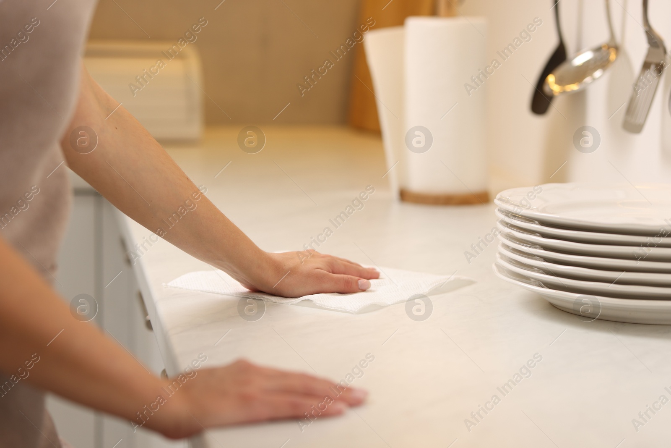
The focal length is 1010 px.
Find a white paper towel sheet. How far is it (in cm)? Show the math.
Location: (338, 302)
Endpoints: (166, 286), (469, 283)
Span in the image = √((469 - 166)² + (286 - 283)²) = 303 px
True span ≈ 27.3 cm
Distance = focal length × true span / span in the image = 1010 × 27.3 / 303 = 91.0 cm
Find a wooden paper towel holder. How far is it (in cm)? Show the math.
Location: (445, 198)
Endpoints: (401, 197), (488, 199)
Span in the image = √((488 - 401)² + (199 - 197)²) = 87 px
True span ≈ 11.7 cm
Distance = focal length × true span / span in the image = 1010 × 11.7 / 87 = 135.8 cm
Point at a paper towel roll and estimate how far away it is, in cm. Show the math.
Location: (446, 105)
Endpoints: (446, 18), (446, 194)
Span in the image = 194 - 18 = 176 px
True span ≈ 22.8 cm
Distance = focal length × true span / span in the image = 1010 × 22.8 / 176 = 130.8 cm
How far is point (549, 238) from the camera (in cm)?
80.0
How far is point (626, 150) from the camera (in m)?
1.171
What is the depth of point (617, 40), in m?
1.181
